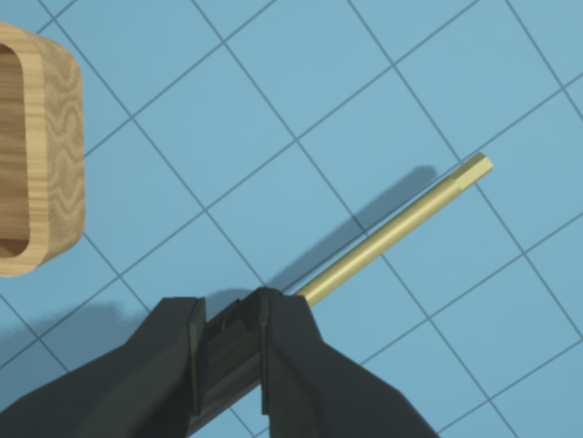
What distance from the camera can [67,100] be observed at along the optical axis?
0.135 m

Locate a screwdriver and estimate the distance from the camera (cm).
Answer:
(243,316), 13.8 cm

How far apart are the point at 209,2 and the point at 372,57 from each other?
46 millimetres

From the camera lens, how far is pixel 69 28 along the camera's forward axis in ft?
0.466

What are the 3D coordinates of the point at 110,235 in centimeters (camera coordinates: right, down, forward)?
(-5.3, 0.5, 15.2)

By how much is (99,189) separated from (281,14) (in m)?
0.070

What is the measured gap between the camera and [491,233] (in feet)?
0.503

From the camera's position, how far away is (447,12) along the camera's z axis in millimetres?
143

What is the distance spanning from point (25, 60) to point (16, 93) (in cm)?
2.6

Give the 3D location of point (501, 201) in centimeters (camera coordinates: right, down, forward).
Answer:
(5.9, -0.5, 15.2)

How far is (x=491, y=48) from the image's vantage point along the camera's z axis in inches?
5.70

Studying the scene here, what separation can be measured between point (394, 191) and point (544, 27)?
2.27 inches

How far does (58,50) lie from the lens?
134 millimetres

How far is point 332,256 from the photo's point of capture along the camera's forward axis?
154 millimetres

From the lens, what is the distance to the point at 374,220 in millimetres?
152
